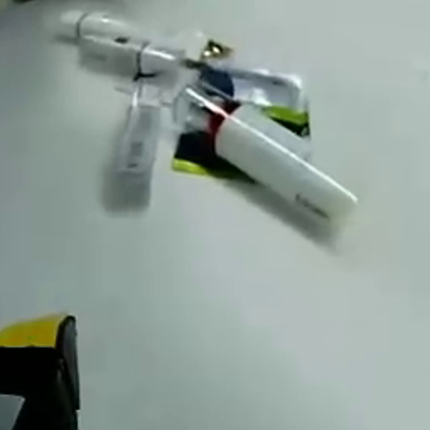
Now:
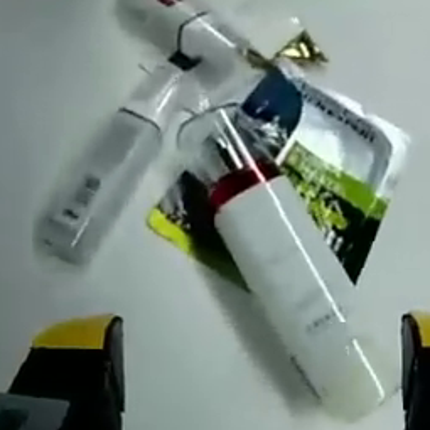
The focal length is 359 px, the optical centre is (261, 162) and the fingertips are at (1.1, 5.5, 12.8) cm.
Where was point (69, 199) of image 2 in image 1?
[127, 158]
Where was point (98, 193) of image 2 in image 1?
[145, 149]
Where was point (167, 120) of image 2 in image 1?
[160, 106]
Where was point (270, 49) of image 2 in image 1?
[196, 55]
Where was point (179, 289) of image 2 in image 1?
[209, 194]
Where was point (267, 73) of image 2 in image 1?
[200, 70]
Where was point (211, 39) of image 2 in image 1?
[157, 58]
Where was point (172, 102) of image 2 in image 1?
[155, 98]
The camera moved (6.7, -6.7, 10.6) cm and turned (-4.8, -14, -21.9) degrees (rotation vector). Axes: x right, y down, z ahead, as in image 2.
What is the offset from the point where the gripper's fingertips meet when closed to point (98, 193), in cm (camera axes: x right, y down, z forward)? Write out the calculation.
Same point in image 1: (145, 149)
Lens distortion: significant, but it mostly cancels in the depth
With the camera's turn undone = (145, 149) rotated by (4.8, 14, 21.9) degrees = (252, 96)
Parallax in x = 252 − 98 = 154 px
Pixels from centre = 252 − 261 = -9 px
Depth = (focal length × move right − pixels from centre × move ahead) / parallax = (359 × 6.7 − (-9) × 10.6) / 154 = (2405.3 − (-95.4)) / 154 = 2500.7 / 154 = 16.2 cm
Right of the camera ≈ -8.0 cm
Down from the camera ≈ 1.5 cm
From the fingertips = (right, down, depth) − fingertips = (-8.0, 1.5, 16.2) − (1.1, 5.5, 12.8) = (-9.1, -4.0, 3.4) cm
Would the fingertips close on that exact spot? no
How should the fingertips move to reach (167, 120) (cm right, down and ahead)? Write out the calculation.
Same point in image 1: (160, 106)
Lens distortion: small
With the camera's turn undone = (160, 106) rotated by (4.8, 14, 21.9) degrees = (280, 60)
Parallax in x = 280 − 167 = 113 px
Pixels from centre = 280 − 261 = 19 px
Depth = (focal length × move right − pixels from centre × move ahead) / parallax = (359 × 6.7 − 19 × 10.6) / 113 = (2405.3 − 201.4) / 113 = 2203.9 / 113 = 19.5 cm
Right of the camera ≈ -5.3 cm
Down from the camera ≈ -2.4 cm
From the fingertips = (right, down, depth) − fingertips = (-5.3, -2.4, 19.5) − (1.1, 5.5, 12.8) = (-6.4, -7.9, 6.7) cm
Would the fingertips close on that exact spot? no
